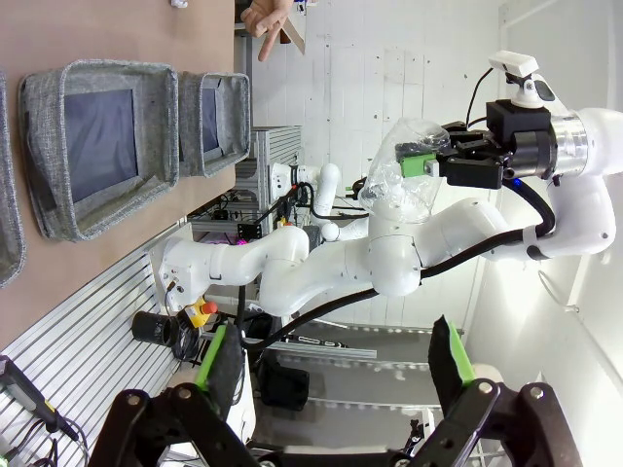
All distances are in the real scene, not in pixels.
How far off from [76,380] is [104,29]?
67.0 cm

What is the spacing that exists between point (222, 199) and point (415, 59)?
2295 mm

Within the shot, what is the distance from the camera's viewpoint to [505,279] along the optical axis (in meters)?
2.999

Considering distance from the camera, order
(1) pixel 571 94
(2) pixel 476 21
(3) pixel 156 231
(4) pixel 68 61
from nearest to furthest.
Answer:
1. (4) pixel 68 61
2. (3) pixel 156 231
3. (1) pixel 571 94
4. (2) pixel 476 21

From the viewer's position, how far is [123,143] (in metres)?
0.523

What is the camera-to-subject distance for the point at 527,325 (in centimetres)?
246.5

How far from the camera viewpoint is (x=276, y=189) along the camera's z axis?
2.086 m

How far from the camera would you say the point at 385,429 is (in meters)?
2.991

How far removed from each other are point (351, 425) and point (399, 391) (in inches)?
26.06

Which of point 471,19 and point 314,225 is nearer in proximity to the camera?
point 314,225

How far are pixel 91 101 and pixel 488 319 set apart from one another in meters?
3.776

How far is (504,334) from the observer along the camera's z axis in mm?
2887

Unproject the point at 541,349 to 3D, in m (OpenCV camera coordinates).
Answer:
(1.689, 0.826, 2.165)

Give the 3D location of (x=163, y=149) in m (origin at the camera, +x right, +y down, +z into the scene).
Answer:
(-0.276, -0.163, 0.590)

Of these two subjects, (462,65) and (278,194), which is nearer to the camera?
(278,194)

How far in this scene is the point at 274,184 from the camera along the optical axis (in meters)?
2.069

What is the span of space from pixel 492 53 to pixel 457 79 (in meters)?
0.492

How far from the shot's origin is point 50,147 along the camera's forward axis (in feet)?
1.006

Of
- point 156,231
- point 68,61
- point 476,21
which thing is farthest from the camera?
point 476,21

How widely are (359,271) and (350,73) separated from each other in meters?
3.055

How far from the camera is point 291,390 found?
284.1 centimetres

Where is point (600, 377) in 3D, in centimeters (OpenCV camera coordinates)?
(161.9, 79.0, 141.4)
